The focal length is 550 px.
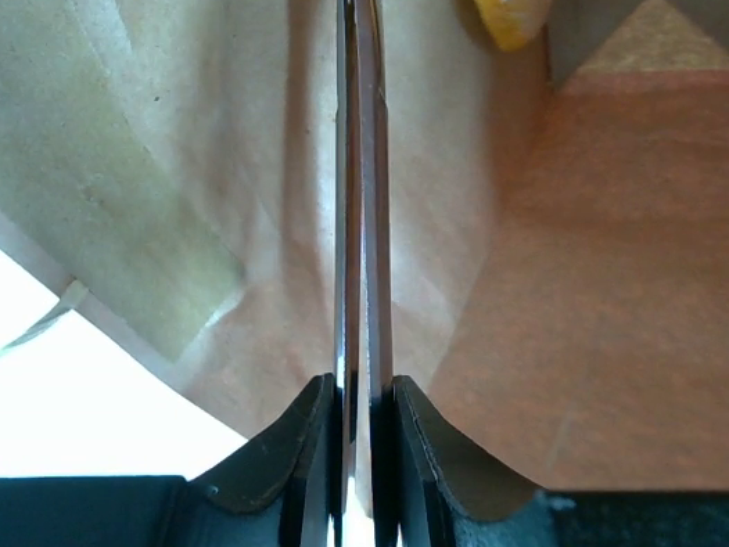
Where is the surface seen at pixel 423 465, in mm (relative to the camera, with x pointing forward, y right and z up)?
(79, 9, -28)

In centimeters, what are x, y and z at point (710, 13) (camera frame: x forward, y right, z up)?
(22.7, 14.4, 10.8)

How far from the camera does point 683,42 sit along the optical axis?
239 millimetres

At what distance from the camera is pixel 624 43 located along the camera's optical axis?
25.3cm

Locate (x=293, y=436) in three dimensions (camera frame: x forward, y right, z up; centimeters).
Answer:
(9.2, -1.2, -2.8)

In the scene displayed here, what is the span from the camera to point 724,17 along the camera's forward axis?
0.739 ft

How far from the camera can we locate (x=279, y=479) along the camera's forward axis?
0.074m

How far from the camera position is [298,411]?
0.348 feet

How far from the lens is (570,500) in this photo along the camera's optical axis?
0.032 meters

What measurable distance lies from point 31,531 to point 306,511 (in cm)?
5.5

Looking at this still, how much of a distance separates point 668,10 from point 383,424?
0.738 feet

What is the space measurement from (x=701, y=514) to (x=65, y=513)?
38 mm

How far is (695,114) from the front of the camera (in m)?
0.237

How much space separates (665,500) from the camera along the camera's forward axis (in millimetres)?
32

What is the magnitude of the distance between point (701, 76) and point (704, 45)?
14 mm

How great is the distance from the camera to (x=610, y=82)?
0.267 metres
